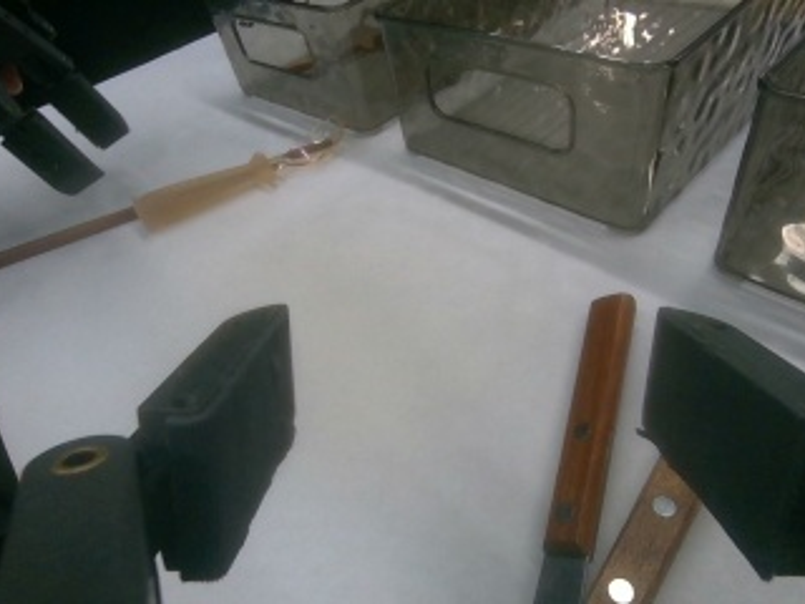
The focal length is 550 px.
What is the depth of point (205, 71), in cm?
46.0
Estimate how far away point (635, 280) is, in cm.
22.4
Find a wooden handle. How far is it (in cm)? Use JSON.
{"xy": [607, 341], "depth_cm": 18.9}
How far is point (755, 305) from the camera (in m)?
0.21
